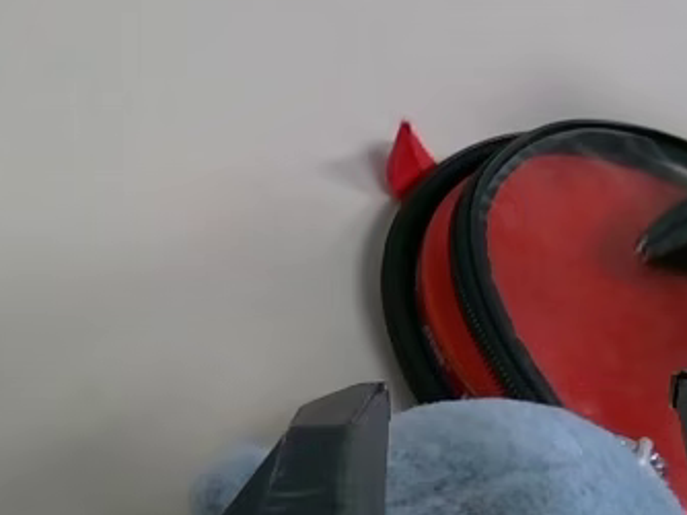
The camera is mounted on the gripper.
Input: Need the farther of point column 581, row 363 and point column 550, row 157 from the camera. Answer in JSON.
Output: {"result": "point column 550, row 157"}
Input: Need the farther of point column 416, row 378 and point column 630, row 132 from the camera. Answer in JSON.
Output: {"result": "point column 630, row 132"}
Input: Find the depth of point column 599, row 320. Give it in centimeters. Answer in JSON.
Output: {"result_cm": 20.2}
Input: What's the range from the camera to point column 667, row 258? Give it in centimeters. Answer in JSON.
Output: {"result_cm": 21.4}
